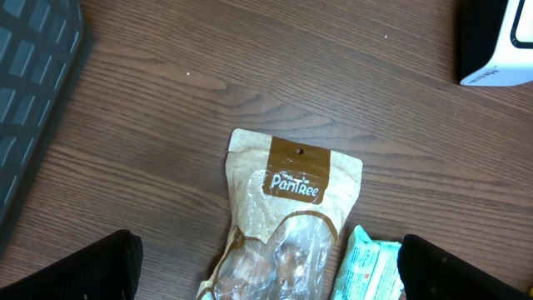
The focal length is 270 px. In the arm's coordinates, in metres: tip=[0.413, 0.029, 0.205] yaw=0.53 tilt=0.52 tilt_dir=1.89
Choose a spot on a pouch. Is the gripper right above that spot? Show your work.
Pouch: at (286, 217)
Spot straight below the gripper: (244, 192)
Offset right in the image ≈ 0.044 m
Offset up in the image ≈ -0.027 m
Image right, in the arm's axes = (cos(yaw), sin(yaw)) = (cos(0.53), sin(0.53)) = (0.863, 0.506)
Image up, in the arm's axes = (-sin(yaw), cos(yaw)) = (-0.506, 0.863)
Move = offset right × image right + offset up × image up = 0.044 × (0.863, 0.506) + (-0.027) × (-0.506, 0.863) = (0.052, -0.001) m
New position = tip + move = (0.413, 0.029) + (0.052, -0.001) = (0.465, 0.028) m
Length of the move = √(0.052² + (-0.001)²) = 0.052 m
Lined up (within 0.02 m)? 0.052 ≥ 0.02, so no
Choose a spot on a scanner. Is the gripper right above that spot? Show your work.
Scanner: at (500, 42)
Spot straight below the gripper: (244, 192)
Offset right in the image ≈ 0.255 m
Offset up in the image ≈ 0.154 m
Image right, in the arm's axes = (cos(yaw), sin(yaw)) = (cos(0.53), sin(0.53)) = (0.863, 0.506)
Image up, in the arm's axes = (-sin(yaw), cos(yaw)) = (-0.506, 0.863)
Move = offset right × image right + offset up × image up = 0.255 × (0.863, 0.506) + 0.154 × (-0.506, 0.863) = (0.142, 0.262) m
New position = tip + move = (0.413, 0.029) + (0.142, 0.262) = (0.555, 0.291) m
Length of the move = √(0.142² + 0.262²) = 0.298 m
Lined up (within 0.02 m)? 0.298 ≥ 0.02, so no
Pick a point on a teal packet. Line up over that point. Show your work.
Teal packet: at (371, 267)
Spot straight below the gripper: (244, 192)
Offset right in the image ≈ 0.137 m
Offset up in the image ≈ -0.080 m
Image right, in the arm's axes = (cos(yaw), sin(yaw)) = (cos(0.53), sin(0.53)) = (0.863, 0.506)
Image up, in the arm's axes = (-sin(yaw), cos(yaw)) = (-0.506, 0.863)
Move = offset right × image right + offset up × image up = 0.137 × (0.863, 0.506) + (-0.080) × (-0.506, 0.863) = (0.159, 0.000) m
New position = tip + move = (0.413, 0.029) + (0.159, 0.000) = (0.572, 0.029) m
Length of the move = √(0.159² + 0.000²) = 0.159 m
Lined up to begin with (within 0.02 m)? 0.159 ≥ 0.02, so no
